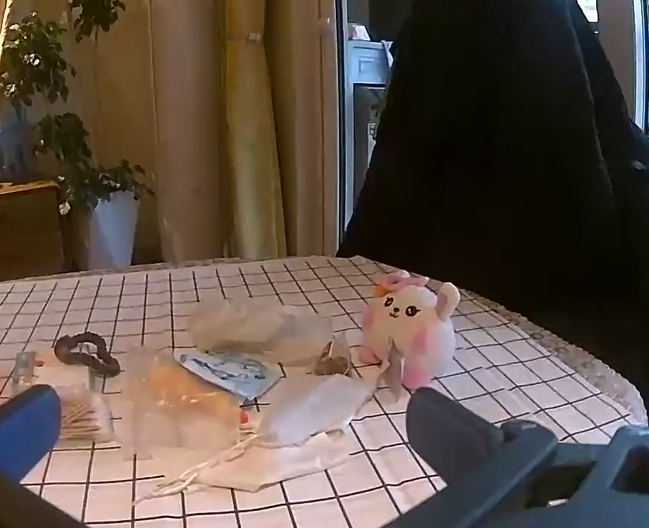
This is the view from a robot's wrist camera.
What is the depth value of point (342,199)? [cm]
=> 198 cm
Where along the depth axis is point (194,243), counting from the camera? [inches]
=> 81 in
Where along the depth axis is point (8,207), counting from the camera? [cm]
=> 166 cm
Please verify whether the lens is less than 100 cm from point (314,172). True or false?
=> false
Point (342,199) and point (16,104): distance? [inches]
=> 52 in
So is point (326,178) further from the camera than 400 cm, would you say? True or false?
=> false
